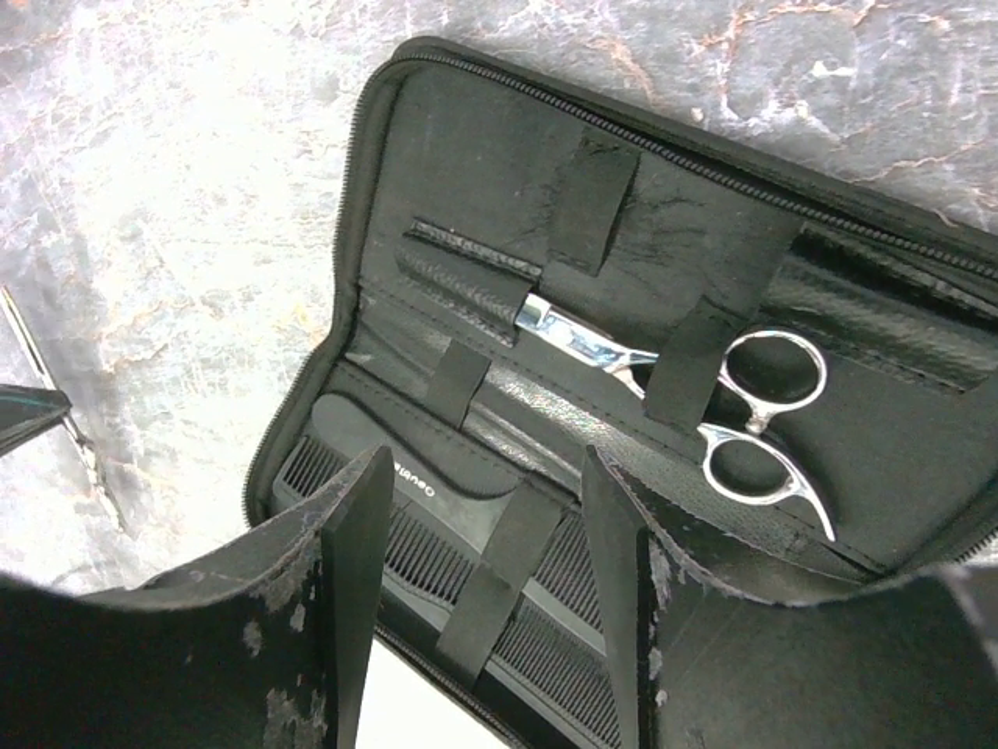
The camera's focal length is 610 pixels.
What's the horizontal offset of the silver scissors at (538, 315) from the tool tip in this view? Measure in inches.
Right 0.6 inches
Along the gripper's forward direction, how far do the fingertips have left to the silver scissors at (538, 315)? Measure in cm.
6.2 centimeters
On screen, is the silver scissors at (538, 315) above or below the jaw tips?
Above
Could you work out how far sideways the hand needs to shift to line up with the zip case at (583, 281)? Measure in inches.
Right 1.2 inches
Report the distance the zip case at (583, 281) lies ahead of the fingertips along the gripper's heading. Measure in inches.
2.6 inches
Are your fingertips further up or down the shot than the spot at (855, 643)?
Up
